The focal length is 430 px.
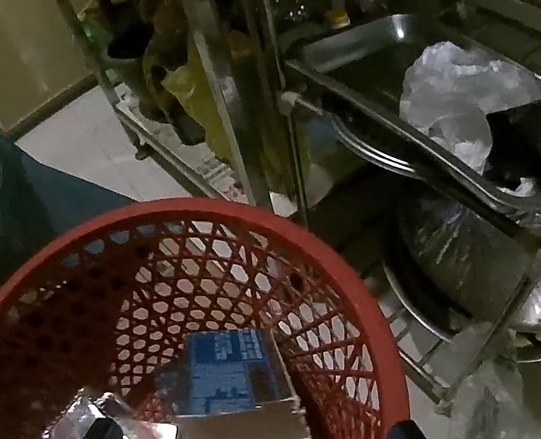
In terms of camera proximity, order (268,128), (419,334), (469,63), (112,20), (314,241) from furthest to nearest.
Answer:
(112,20) > (419,334) > (268,128) > (469,63) > (314,241)

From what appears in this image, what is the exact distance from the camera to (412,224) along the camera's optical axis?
0.54m

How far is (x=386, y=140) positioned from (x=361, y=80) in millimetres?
104

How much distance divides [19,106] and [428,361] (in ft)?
5.09

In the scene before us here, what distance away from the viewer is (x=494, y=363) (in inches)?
16.63

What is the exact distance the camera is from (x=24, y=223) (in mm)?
281

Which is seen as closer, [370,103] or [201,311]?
[201,311]

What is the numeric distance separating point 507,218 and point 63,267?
319 millimetres

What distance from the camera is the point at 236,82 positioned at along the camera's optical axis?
463mm

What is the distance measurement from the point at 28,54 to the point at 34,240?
1371 mm

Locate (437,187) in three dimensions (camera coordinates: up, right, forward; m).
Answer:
(0.031, 0.141, 0.348)

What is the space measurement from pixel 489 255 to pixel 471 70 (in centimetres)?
22.0

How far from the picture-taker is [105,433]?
0.09 metres

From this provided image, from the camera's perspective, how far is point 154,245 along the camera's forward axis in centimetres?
24.4

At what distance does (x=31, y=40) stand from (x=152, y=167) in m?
0.75

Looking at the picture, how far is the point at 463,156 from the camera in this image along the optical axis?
316 mm

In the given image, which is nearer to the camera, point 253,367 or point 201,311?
point 253,367

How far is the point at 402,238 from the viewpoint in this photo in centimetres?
55.9

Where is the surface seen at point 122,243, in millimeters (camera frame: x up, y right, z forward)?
(-12, -86, 240)

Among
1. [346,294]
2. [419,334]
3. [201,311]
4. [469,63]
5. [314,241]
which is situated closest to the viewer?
[346,294]

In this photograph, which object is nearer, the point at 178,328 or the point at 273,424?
the point at 273,424

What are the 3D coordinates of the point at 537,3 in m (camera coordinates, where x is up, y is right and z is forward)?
(0.126, 0.143, 0.180)

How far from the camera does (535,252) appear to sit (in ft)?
0.94
